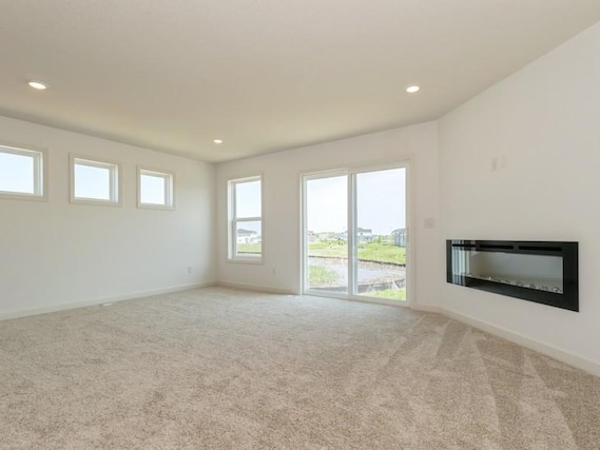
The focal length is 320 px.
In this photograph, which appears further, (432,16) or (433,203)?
(433,203)

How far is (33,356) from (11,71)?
8.23 ft

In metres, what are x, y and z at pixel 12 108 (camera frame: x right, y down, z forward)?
(-3.31, -1.35, 3.77)

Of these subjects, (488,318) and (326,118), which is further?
(326,118)

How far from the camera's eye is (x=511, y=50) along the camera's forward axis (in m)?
2.60

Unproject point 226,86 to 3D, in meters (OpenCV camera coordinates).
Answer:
(-0.73, -1.37, 3.21)

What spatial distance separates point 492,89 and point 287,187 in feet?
11.1

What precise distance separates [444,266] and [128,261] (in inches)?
191

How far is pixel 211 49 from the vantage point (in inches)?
100

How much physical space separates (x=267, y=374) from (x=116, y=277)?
3898 mm

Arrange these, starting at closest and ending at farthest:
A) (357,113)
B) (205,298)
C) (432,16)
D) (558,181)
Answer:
(432,16) < (558,181) < (357,113) < (205,298)

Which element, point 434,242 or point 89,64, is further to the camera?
point 434,242

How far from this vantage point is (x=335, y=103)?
3.64m

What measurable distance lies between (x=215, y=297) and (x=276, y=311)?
1.46m

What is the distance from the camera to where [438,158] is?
13.9 feet

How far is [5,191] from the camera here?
4158 mm

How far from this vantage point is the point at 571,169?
2.48 metres

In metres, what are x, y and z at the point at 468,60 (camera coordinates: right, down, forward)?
(1.44, -1.41, 2.75)

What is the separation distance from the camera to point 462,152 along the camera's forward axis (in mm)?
3749

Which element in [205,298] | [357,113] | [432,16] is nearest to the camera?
[432,16]

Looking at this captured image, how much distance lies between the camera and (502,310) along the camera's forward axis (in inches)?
125

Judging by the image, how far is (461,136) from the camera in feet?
12.3

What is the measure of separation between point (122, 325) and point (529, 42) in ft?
15.8
